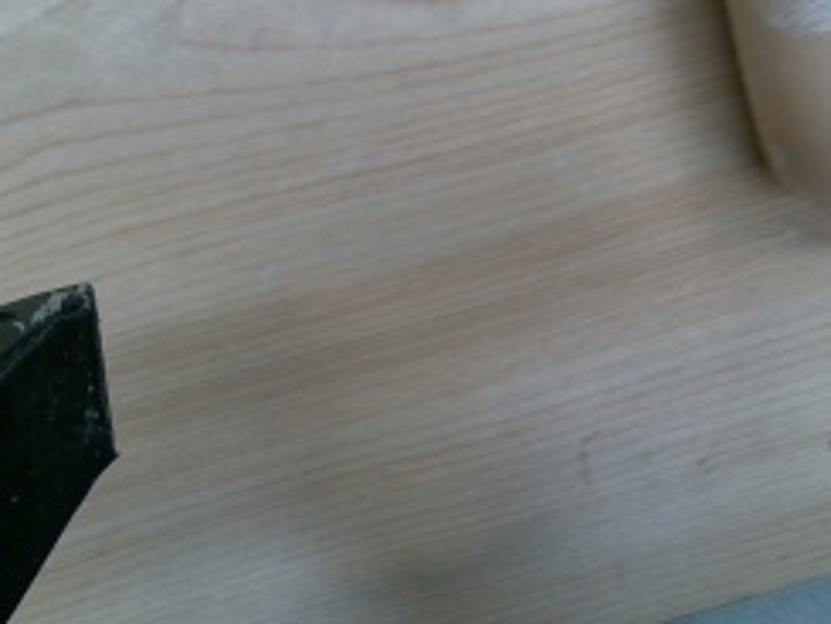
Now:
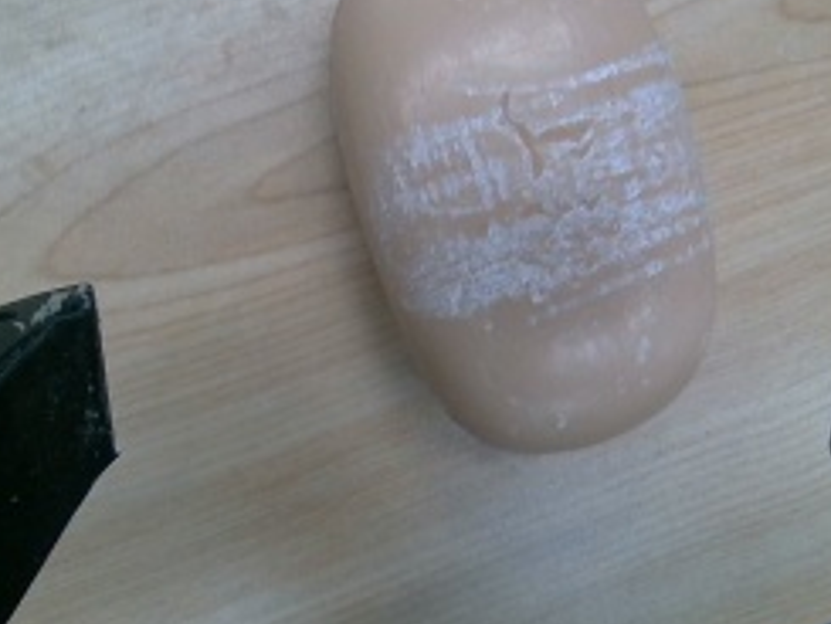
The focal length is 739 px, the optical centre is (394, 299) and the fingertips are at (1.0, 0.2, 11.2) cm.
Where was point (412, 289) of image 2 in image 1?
out of view
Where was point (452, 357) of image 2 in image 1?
[825, 83]
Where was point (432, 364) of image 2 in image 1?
[788, 99]
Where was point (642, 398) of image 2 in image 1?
out of view
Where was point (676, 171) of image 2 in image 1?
out of view
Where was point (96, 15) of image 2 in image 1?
out of view
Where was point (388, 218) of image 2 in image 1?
out of view
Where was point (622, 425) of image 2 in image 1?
out of view
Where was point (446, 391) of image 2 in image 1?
[791, 139]
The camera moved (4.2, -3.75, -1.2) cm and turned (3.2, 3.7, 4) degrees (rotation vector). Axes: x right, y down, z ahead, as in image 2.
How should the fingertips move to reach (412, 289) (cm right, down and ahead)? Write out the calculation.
Same point in image 1: out of view, so can't triangulate
Estimated depth ~ 11.8 cm
Right of the camera = (x - centre x) * depth / focal length = (412 - 394) * 11.8 / 739 = 0.3 cm
Down from the camera = (y - centre y) * depth / focal length = (289 - 299) * 11.8 / 739 = -0.2 cm
Offset = (right, down, depth) - fingertips = (0.3, -0.2, 11.8) - (1.0, 0.2, 11.2) = (-0.7, -0.4, 0.6) cm
Between the fingers? maybe
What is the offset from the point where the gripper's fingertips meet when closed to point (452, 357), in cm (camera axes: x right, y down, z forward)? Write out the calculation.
Same point in image 1: (825, 83)
Lens distortion: small
With the camera's turn undone = (825, 83) rotated by (-3.2, -3.7, -4) degrees = (744, 107)
Disparity in x = 744 - 452 = 292 px
Pixels from centre = 744 - 394 = 350 px
Depth = (focal length * move right - pixels from centre * move ahead) / disparity = (739 * 4.2 - 350 * (-1.2)) / 292 = (3103.8 - (-420)) / 292 = 3523.8 / 292 = 12.1 cm
Right of the camera = (x - centre x) * depth / focal length = (452 - 394) * 12.1 / 739 = 0.9 cm
Down from the camera = (y - centre y) * depth / focal length = (357 - 299) * 12.1 / 739 = 0.9 cm
Offset = (right, down, depth) - fingertips = (0.9, 0.9, 12.1) - (1.0, 0.2, 11.2) = (-0.1, 0.7, 0.9) cm
Between the fingers? maybe
